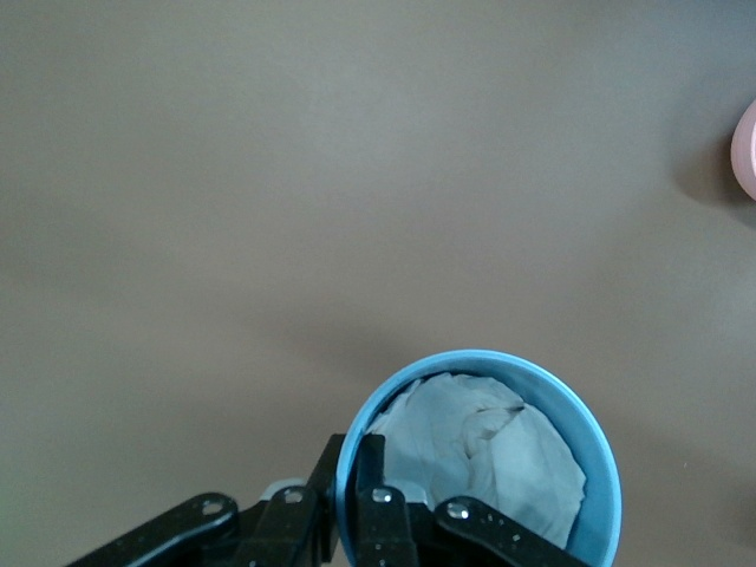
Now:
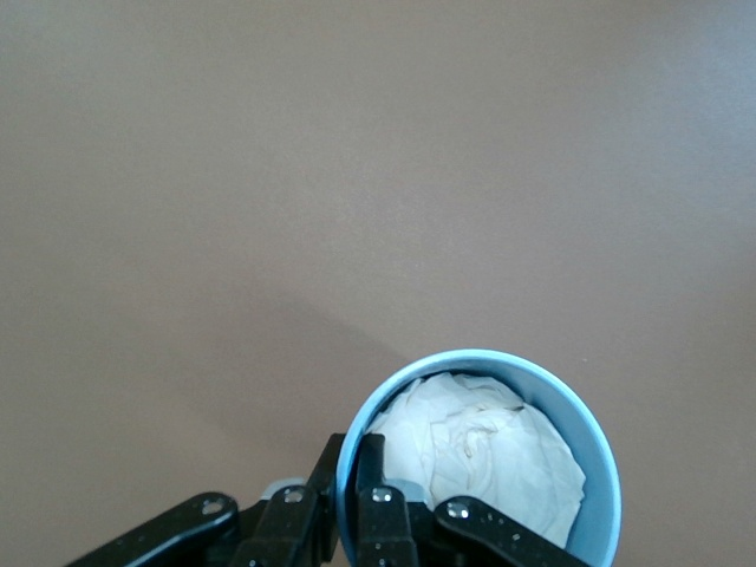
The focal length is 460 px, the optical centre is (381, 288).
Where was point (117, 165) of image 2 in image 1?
[253, 199]
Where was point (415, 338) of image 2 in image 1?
[449, 276]
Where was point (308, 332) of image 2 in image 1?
[391, 281]
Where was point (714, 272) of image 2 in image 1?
[600, 219]
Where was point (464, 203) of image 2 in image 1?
[468, 197]
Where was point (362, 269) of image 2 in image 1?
[415, 243]
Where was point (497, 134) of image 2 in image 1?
[483, 152]
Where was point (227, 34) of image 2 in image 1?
[304, 101]
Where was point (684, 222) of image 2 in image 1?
[586, 193]
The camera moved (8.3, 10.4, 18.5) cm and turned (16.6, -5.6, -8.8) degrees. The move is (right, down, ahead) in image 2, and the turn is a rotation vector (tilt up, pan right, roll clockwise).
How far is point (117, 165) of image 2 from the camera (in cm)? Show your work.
Same point in image 1: (253, 199)
Lens distortion: small
Corrected for the turn = (253, 199) rotated by (-16.6, 5.6, 8.8) degrees = (307, 319)
Parallax in x = 307 - 117 = 190 px
Pixels from centre = 307 - 381 = -74 px
Depth = (focal length * move right - pixels from centre * move ahead) / parallax = (460 * 8.3 - (-74) * 18.5) / 190 = (3818 - (-1369)) / 190 = 5187 / 190 = 27.3 cm
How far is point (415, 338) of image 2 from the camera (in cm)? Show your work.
Same point in image 1: (449, 276)
Lens distortion: small
Corrected for the turn = (449, 276) rotated by (-16.6, 5.6, 8.8) degrees = (490, 428)
Parallax in y = 428 - 338 = 90 px
Pixels from centre = 428 - 288 = 140 px
Depth = (focal length * move down - pixels from centre * move ahead) / parallax = (460 * 10.4 - 140 * 18.5) / 90 = (4784 - 2590) / 90 = 2194 / 90 = 24.4 cm
